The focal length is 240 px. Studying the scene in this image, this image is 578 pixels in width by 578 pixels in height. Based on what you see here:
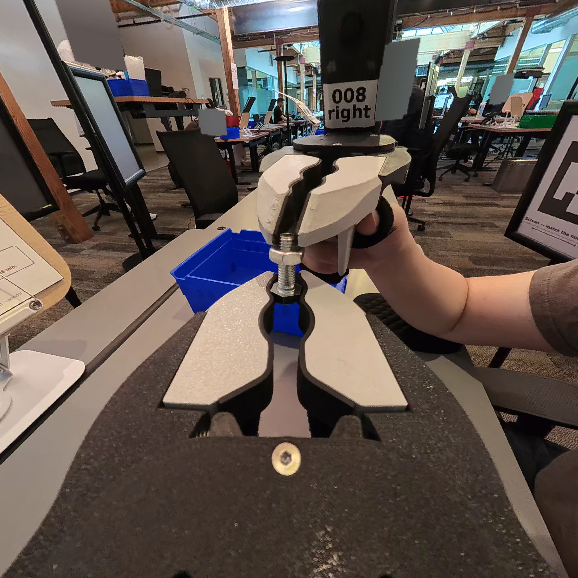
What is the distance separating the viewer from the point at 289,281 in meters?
0.108

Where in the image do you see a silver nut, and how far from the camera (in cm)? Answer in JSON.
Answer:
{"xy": [285, 255], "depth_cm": 9.8}

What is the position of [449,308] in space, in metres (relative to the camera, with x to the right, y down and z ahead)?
(0.218, 0.027, 0.329)

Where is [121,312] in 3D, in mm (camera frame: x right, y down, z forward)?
(-347, 48, 502)

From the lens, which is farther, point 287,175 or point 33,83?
point 33,83

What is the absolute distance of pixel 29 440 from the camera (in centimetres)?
30.4

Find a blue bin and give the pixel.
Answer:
[219, 275]

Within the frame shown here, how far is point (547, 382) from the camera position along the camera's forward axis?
18.00 inches

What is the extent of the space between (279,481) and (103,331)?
0.543 meters

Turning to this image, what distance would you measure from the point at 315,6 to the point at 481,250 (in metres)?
5.620

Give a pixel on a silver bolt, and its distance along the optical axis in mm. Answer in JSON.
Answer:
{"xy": [285, 278], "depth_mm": 107}

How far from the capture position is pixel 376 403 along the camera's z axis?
6.4 cm

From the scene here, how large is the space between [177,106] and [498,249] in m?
3.280

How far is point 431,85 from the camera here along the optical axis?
4.537ft

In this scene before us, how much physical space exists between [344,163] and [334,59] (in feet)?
0.278

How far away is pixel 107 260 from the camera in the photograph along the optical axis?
2.217m

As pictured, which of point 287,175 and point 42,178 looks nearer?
point 287,175

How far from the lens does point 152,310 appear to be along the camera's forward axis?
0.504 meters

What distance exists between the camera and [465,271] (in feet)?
6.024
